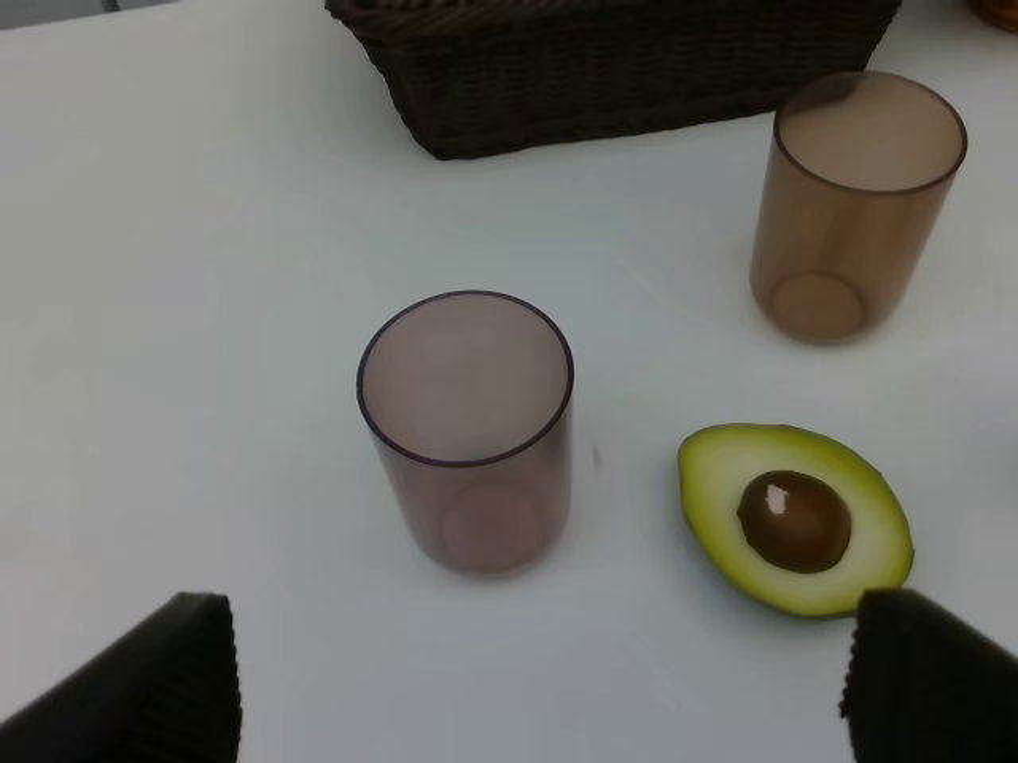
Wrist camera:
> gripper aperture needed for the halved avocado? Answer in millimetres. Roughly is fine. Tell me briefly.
The width of the halved avocado is 76 millimeters.
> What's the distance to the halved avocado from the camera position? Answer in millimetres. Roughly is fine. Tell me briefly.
The halved avocado sits 340 millimeters from the camera.
